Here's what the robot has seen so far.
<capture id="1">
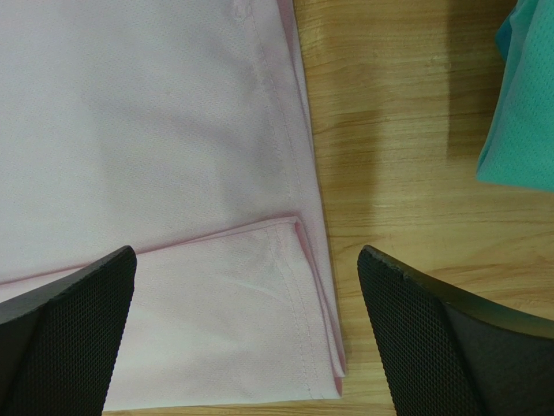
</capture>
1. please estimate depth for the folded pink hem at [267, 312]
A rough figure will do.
Roughly 0.23 m.
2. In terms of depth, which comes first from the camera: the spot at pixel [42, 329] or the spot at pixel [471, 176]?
The spot at pixel [42, 329] is closer.
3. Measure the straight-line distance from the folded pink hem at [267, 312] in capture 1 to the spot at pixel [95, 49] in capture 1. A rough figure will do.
Best guess: 0.18 m.
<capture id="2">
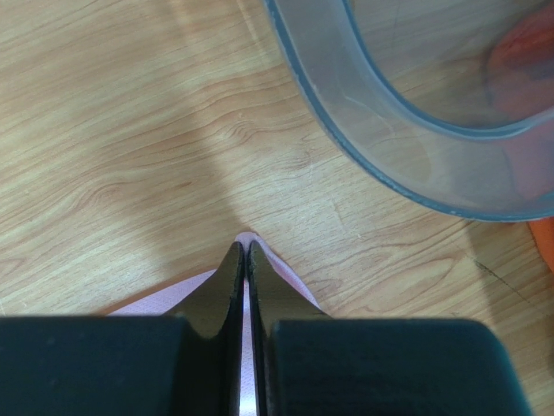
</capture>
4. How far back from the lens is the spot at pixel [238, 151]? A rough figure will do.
0.15 m from the camera.
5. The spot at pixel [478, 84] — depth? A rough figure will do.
Somewhere near 0.16 m.
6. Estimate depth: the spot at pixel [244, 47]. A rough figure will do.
Estimated at 0.14 m.
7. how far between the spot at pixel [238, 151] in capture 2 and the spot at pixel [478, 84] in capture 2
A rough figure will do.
Straight line: 0.10 m.
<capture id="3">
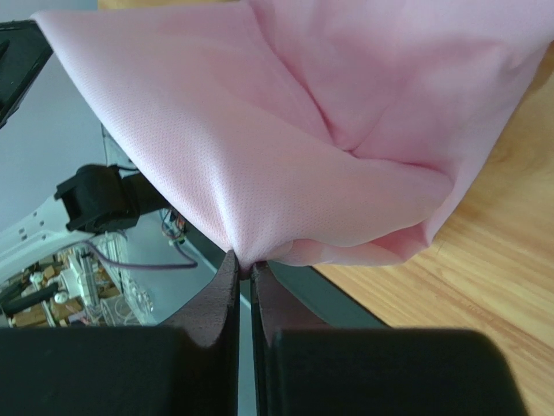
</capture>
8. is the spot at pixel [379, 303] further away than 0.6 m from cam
no
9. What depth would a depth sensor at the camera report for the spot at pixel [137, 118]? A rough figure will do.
0.17 m, roughly.
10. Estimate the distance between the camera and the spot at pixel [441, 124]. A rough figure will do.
Close to 0.22 m.
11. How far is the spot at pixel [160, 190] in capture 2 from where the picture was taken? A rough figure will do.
That's 0.14 m.
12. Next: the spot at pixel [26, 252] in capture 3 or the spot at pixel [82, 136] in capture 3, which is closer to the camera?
Closer: the spot at pixel [26, 252] in capture 3
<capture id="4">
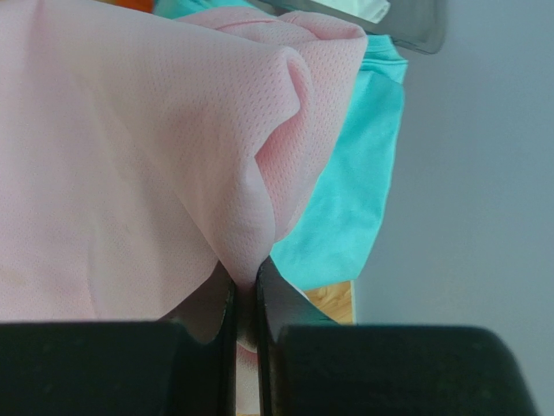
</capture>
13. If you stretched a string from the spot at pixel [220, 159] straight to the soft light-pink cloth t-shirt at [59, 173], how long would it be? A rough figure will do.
Looks like 0.13 m.
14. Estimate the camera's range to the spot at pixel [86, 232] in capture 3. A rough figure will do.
0.47 m.
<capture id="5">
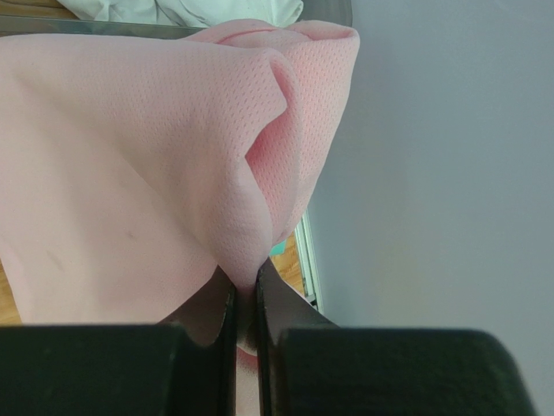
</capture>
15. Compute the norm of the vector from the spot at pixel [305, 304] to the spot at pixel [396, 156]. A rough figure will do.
I get 0.40 m.
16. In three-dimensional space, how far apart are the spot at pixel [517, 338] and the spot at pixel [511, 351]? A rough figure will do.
About 0.02 m, straight-line.
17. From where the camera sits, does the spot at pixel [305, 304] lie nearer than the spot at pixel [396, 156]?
yes
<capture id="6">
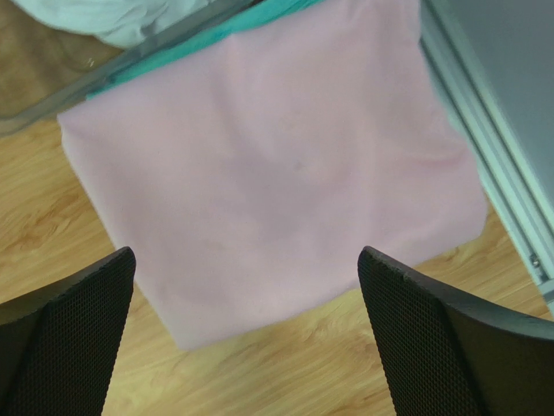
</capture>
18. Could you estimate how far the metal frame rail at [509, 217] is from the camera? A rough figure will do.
It's about 0.37 m away.
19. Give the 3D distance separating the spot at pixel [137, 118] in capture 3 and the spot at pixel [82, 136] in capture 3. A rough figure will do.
It's about 0.67 m.
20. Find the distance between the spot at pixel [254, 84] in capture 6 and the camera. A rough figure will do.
It's roughly 0.25 m from the lens.
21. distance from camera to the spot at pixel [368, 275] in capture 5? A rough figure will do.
The depth is 0.52 m.
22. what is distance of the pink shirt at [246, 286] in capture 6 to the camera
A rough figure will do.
0.26 m from the camera.
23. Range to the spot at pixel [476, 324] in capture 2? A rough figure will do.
Somewhere near 0.04 m.
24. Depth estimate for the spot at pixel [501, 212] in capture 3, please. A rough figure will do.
Roughly 0.22 m from the viewpoint.
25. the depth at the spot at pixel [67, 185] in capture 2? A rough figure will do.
That's 0.14 m.
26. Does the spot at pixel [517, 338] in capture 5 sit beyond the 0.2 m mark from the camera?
yes
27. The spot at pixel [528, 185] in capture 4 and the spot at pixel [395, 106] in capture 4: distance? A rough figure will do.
~0.19 m
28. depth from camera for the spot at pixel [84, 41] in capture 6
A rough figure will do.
Roughly 0.34 m.
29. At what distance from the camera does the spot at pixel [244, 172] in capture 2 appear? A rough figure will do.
0.15 m from the camera.
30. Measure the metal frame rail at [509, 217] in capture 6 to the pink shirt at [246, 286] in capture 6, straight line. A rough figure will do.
Somewhere around 0.27 m.
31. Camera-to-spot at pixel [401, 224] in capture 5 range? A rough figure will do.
The depth is 0.47 m.
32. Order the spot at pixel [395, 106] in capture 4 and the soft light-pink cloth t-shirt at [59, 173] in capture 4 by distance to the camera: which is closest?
That's the soft light-pink cloth t-shirt at [59, 173] in capture 4.
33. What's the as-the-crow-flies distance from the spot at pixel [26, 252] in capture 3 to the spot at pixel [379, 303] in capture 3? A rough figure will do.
The distance is about 0.44 m.
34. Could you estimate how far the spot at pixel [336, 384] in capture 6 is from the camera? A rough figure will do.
0.36 m.
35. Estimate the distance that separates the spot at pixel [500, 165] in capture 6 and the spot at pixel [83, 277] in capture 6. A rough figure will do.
Roughly 0.39 m in a straight line.
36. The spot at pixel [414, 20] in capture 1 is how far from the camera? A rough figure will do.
Roughly 0.18 m.
